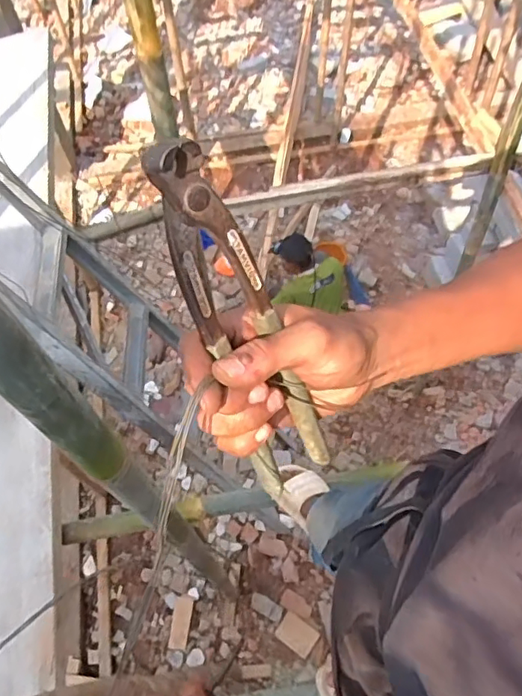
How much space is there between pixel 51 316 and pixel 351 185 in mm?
1065

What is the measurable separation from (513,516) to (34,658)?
1.205 m

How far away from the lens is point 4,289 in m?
1.275

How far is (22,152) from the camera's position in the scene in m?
1.972

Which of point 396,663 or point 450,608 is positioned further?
point 396,663

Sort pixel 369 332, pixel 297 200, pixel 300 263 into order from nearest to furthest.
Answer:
pixel 369 332, pixel 297 200, pixel 300 263

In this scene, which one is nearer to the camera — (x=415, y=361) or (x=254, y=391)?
(x=254, y=391)

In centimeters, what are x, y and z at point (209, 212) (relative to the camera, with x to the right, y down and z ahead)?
(-2.4, -6.4, 26.1)

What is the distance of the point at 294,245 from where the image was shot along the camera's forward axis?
112.72 inches

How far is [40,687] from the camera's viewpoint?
1139mm

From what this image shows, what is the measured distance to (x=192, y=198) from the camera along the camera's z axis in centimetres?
25.1

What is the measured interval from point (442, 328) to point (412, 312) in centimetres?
2.3

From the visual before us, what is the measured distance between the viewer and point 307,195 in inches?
75.25

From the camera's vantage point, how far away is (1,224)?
173.7 cm

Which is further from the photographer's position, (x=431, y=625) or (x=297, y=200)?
(x=297, y=200)

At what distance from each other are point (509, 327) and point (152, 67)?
1.245 metres

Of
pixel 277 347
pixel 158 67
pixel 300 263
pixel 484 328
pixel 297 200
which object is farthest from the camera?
pixel 300 263

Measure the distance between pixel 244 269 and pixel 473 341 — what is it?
0.184m

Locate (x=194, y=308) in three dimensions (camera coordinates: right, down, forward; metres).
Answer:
(-0.034, -0.020, 0.282)

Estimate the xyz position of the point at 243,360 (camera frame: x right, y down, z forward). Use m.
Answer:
(-0.009, 0.006, 0.286)

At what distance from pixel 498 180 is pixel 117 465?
5.644ft

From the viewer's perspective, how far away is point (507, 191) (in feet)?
6.680

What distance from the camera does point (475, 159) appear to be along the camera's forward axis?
77.46 inches
